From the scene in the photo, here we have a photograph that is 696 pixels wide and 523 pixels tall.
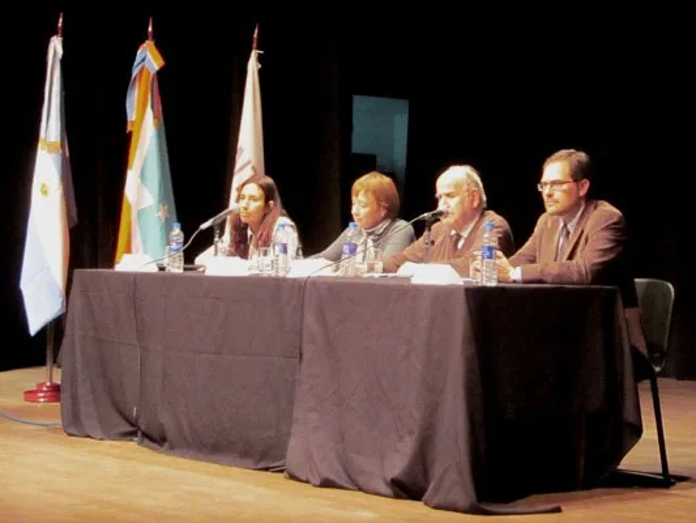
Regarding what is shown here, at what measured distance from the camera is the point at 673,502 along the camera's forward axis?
380cm

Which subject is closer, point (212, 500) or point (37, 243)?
point (212, 500)

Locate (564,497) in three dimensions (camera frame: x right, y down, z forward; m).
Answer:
(0.62, 0.68, 3.83)

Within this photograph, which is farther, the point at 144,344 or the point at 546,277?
the point at 144,344

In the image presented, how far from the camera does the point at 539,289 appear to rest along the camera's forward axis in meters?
3.72

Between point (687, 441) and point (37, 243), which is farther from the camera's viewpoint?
point (37, 243)

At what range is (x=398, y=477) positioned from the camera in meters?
3.69

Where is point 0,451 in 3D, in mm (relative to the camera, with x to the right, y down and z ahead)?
(-1206, 660, 4649)

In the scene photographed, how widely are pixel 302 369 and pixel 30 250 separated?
278 cm

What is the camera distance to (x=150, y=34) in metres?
6.51

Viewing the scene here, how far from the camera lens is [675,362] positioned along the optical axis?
24.8 ft

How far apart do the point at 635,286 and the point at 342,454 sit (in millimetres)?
1080

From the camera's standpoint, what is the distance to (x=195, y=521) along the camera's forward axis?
341 centimetres

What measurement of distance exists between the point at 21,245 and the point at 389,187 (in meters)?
3.31

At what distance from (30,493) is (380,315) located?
1.11 metres

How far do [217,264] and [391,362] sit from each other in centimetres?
104

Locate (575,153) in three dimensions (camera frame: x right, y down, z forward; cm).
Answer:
(72, -34, 421)

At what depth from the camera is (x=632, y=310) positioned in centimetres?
409

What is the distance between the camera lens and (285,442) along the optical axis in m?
4.19

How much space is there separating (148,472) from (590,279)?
1.51 meters

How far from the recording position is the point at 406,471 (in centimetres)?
367

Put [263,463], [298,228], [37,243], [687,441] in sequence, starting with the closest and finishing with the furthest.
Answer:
[263,463]
[687,441]
[37,243]
[298,228]

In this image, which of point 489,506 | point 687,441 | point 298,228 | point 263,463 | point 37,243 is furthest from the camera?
point 298,228
